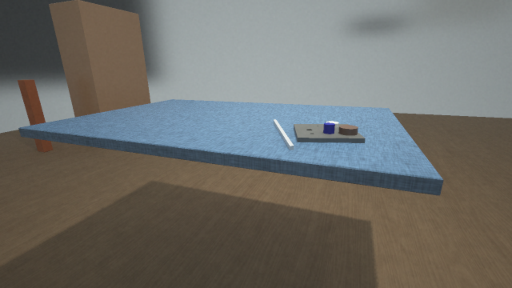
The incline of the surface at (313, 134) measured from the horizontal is 2°.
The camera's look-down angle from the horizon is 17°.
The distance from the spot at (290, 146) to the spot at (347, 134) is 0.157 metres.
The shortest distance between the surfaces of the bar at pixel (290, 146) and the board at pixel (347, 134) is 0.020 metres.
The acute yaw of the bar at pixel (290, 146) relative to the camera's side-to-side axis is 86°.
